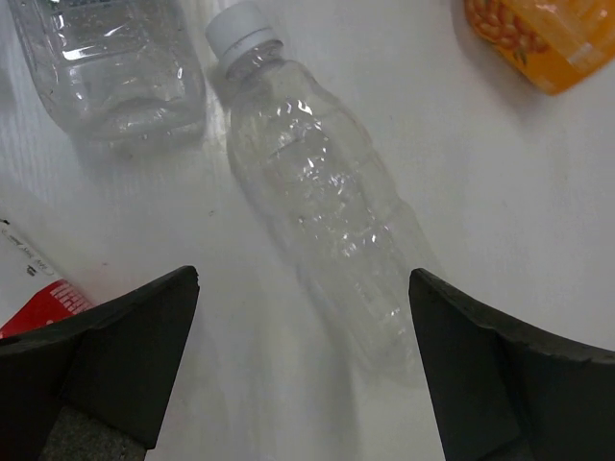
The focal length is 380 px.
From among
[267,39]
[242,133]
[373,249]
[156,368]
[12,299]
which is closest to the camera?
[156,368]

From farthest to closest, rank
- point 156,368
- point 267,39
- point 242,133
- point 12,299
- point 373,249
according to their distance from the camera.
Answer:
point 373,249 → point 242,133 → point 267,39 → point 12,299 → point 156,368

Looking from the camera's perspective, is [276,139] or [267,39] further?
[276,139]

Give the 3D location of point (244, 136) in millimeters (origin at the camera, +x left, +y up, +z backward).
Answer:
(41, 52, -216)

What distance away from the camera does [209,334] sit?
21.6 cm

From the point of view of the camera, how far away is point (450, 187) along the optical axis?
251 mm

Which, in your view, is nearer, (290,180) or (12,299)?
(12,299)

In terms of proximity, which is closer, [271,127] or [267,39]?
[267,39]

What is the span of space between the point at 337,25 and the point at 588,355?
0.220m

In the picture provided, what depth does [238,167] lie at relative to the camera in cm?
21.6

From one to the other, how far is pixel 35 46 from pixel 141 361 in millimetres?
177

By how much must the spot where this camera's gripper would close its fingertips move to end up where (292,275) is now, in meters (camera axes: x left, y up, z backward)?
(0.008, -0.009, -0.078)

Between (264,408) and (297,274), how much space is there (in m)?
0.084

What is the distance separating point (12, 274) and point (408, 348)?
217mm

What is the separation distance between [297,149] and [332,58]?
0.060 meters

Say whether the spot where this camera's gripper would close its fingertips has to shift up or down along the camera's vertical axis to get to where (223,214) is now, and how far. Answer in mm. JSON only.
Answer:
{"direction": "up", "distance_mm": 27}

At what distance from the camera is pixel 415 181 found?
0.245 meters

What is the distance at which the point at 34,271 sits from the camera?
15.4cm

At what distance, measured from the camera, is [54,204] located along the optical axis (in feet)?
0.632

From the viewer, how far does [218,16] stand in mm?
186

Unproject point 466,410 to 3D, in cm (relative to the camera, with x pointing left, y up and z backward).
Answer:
(-3.7, -4.5, -9.1)

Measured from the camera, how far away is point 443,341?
108 millimetres

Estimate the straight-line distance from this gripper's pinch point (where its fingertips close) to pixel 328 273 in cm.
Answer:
8.5

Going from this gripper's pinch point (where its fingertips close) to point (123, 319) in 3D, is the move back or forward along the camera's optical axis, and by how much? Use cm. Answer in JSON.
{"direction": "back", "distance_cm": 5.6}

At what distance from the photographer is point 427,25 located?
0.242m

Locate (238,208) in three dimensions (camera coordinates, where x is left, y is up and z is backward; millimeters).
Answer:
(44, 11, -217)

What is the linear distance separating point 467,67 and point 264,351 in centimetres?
22.5
